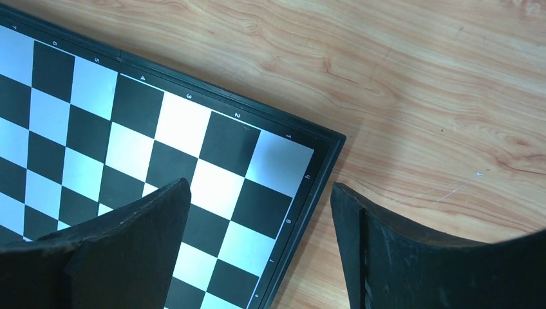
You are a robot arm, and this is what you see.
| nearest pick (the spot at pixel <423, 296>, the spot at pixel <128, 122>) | the spot at pixel <423, 296> |
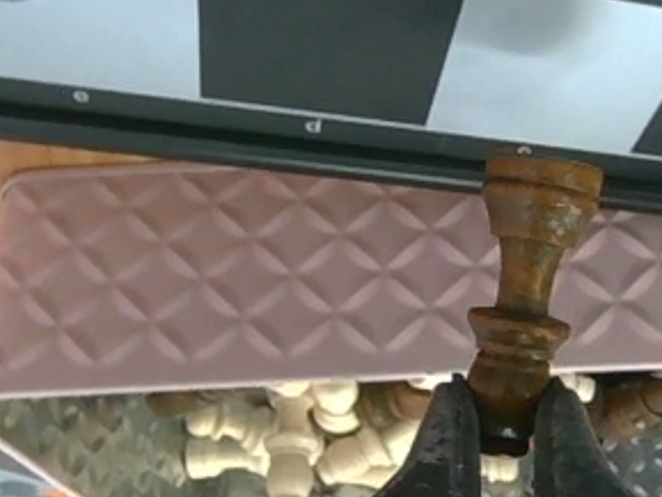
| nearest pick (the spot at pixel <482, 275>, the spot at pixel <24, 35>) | the spot at pixel <24, 35> |
